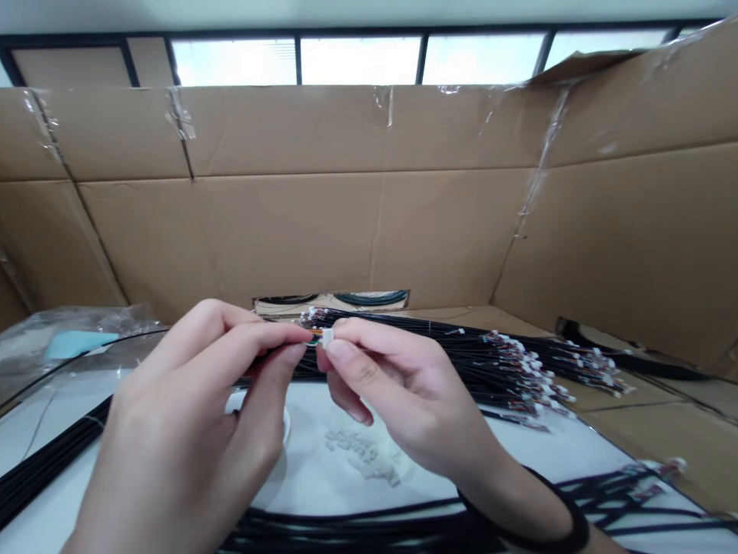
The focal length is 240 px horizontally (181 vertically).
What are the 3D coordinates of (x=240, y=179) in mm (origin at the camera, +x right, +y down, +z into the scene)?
(-246, -253, 424)

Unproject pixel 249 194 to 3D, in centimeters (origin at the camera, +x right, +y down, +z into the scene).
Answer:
(-23.6, -22.1, 44.3)

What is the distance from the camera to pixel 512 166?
1.976 ft

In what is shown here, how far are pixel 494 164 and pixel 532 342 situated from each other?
1.531 feet

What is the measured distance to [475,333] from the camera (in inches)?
21.58

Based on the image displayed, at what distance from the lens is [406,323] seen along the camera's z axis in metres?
0.57

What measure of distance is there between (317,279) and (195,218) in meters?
0.32

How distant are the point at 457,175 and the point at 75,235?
817 millimetres

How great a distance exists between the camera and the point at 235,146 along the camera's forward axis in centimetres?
39.2

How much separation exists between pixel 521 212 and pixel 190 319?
73.3cm

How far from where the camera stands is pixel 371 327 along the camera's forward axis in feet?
0.45

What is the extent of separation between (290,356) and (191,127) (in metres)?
0.54

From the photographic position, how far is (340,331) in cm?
13.3

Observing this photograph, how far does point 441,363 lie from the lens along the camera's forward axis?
13.4 centimetres

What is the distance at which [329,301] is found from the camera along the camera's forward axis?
0.73 meters

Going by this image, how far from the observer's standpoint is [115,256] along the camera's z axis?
1.313 feet

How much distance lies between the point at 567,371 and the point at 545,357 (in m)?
0.03

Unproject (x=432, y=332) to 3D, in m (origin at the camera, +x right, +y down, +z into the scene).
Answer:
(0.121, 0.151, 0.548)
